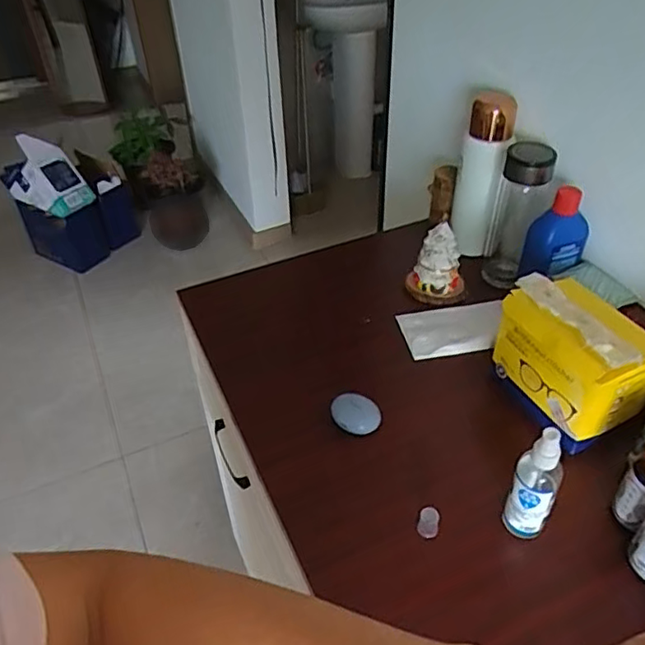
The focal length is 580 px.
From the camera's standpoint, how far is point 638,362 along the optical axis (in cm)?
56.3

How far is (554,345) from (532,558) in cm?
21.1

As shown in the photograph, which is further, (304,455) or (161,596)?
(304,455)

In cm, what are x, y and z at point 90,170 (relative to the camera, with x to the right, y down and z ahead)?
(-84.6, -55.5, 212.9)

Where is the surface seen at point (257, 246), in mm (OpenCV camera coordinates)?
(-264, -311, 2383)

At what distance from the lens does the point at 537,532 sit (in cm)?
56.9

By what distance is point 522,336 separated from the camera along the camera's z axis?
657 millimetres

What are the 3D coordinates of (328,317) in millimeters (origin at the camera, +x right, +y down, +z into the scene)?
(9, -6, 818)

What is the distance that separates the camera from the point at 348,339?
790mm

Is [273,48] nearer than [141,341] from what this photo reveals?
No

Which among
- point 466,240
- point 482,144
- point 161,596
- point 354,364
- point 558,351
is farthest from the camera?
point 466,240

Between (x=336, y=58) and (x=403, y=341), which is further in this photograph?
(x=336, y=58)

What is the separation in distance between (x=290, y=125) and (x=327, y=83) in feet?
1.442

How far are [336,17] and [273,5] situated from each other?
342mm

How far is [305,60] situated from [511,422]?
2.256 metres

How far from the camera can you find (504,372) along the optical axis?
0.716 meters

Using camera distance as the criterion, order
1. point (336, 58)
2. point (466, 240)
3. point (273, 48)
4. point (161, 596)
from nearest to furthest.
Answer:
point (161, 596) → point (466, 240) → point (273, 48) → point (336, 58)

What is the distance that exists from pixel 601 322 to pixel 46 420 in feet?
5.051

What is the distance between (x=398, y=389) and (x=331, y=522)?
7.72 inches

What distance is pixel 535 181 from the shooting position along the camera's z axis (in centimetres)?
76.2

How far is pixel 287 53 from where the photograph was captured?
2429 mm

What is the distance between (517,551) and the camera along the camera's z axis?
56.3cm

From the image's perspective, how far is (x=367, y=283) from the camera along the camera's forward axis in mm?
863
